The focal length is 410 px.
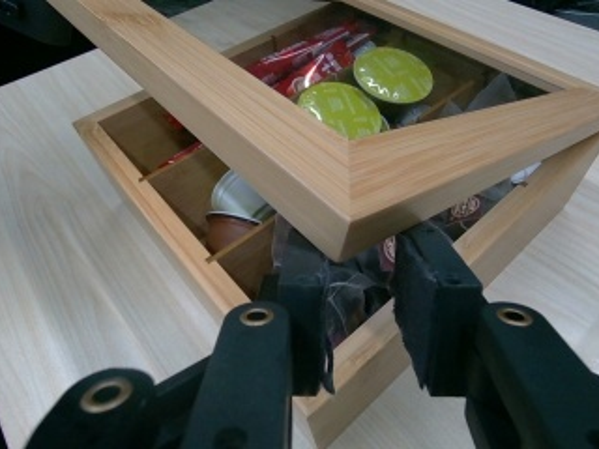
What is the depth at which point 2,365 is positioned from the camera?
245 mm

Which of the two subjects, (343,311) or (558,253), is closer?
(343,311)

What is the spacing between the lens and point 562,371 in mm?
53

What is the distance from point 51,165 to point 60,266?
0.113 m

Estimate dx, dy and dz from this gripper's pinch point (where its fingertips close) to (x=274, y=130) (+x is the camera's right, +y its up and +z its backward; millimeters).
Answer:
(-22, 29, 15)

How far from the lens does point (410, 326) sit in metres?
0.081

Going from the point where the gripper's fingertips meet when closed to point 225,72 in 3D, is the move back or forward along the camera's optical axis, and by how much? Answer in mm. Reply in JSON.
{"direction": "forward", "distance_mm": 26}

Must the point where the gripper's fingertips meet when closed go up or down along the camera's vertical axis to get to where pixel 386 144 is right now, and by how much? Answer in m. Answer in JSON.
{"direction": "up", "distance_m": 0.026}

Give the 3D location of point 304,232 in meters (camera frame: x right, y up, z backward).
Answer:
(0.001, -0.002, -0.087)

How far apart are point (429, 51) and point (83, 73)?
0.356m

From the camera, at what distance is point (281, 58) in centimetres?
27.2

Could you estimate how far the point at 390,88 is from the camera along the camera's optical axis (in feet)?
0.835

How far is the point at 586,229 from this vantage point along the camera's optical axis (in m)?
0.261

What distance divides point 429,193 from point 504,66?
8.26 inches

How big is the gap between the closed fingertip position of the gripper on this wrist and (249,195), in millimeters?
135

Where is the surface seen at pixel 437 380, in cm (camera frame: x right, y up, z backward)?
(2.6, -2.9, -7.4)

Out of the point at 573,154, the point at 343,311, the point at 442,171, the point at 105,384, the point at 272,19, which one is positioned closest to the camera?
the point at 105,384

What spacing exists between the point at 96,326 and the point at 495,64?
298 millimetres

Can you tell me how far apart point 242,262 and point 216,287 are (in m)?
0.024

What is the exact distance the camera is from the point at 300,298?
0.074 m

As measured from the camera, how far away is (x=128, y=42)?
0.505 ft

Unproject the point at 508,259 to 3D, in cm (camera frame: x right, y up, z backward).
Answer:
(12.3, -2.0, -23.1)

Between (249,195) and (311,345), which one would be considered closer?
(311,345)

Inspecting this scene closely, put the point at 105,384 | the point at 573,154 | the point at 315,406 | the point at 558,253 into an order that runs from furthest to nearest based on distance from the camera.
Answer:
the point at 558,253 > the point at 573,154 > the point at 315,406 > the point at 105,384

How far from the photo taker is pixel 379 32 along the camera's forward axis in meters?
0.302

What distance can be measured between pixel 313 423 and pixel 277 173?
10.6 centimetres

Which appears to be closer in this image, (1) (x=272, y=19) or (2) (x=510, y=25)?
(2) (x=510, y=25)
